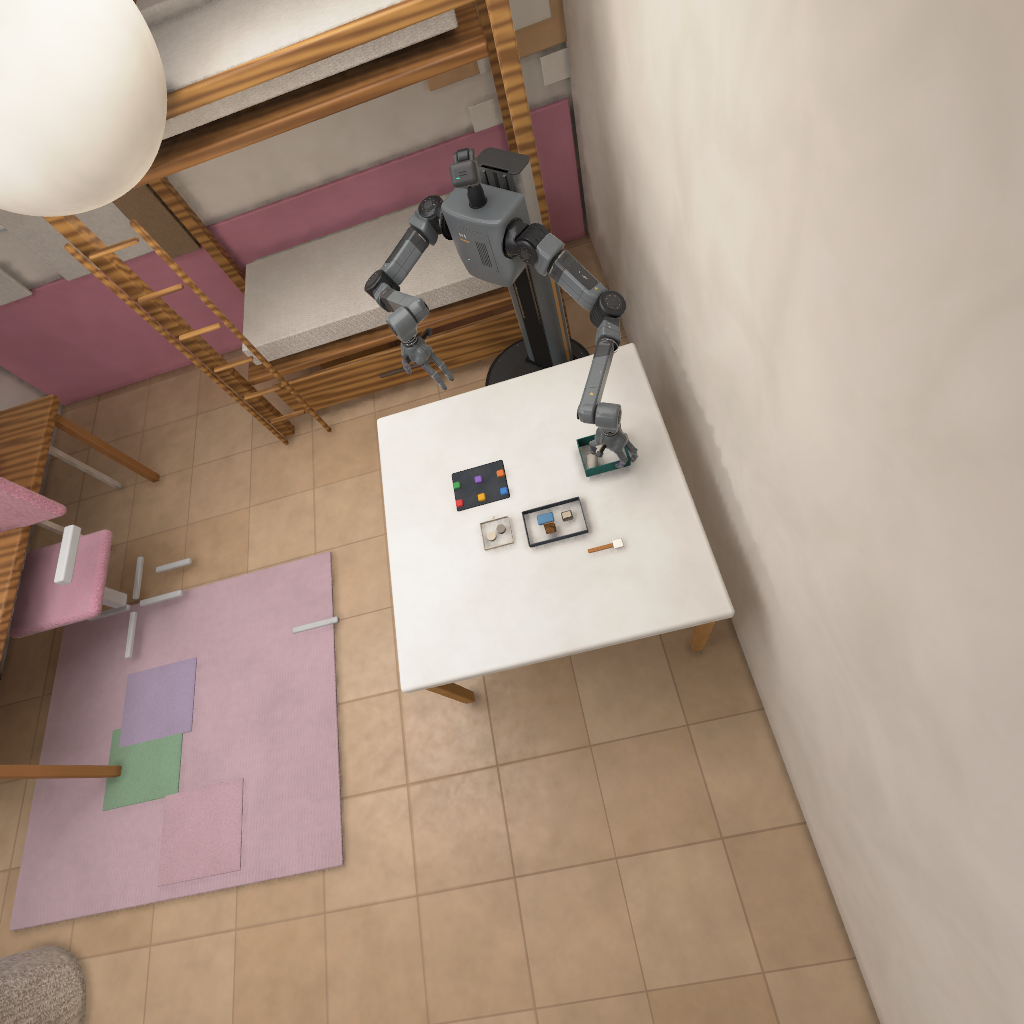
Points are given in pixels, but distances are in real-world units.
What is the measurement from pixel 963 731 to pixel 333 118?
345.3 centimetres

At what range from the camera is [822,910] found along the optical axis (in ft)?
6.653

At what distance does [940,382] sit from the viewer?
2.512 feet

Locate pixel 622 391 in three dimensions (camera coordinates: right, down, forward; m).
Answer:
(0.439, -0.479, 2.231)

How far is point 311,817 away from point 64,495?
9.341 ft

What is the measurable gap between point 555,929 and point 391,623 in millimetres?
1477

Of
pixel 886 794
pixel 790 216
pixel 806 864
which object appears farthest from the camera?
pixel 806 864

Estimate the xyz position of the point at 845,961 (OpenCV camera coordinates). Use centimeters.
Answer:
(116.3, 156.7, 195.8)

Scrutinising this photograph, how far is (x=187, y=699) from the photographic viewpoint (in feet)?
9.546

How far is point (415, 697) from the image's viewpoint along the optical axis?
105.34 inches

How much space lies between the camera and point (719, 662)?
244.2 centimetres

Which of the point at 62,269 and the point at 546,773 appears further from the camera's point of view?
the point at 62,269

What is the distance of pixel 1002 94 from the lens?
565 millimetres

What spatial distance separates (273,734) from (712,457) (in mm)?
2389

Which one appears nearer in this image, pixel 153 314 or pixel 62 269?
pixel 153 314

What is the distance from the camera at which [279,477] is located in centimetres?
341.5

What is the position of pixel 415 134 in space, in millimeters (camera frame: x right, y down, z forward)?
(-512, -2002, 2978)

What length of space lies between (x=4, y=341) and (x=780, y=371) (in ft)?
14.897

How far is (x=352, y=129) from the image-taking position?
114.25 inches

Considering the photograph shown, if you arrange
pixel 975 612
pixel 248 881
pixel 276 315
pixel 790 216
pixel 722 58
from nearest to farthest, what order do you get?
pixel 975 612 → pixel 790 216 → pixel 722 58 → pixel 248 881 → pixel 276 315

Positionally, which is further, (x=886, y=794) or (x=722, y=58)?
(x=886, y=794)

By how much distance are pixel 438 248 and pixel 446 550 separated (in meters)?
1.765

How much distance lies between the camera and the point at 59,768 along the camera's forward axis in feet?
8.319
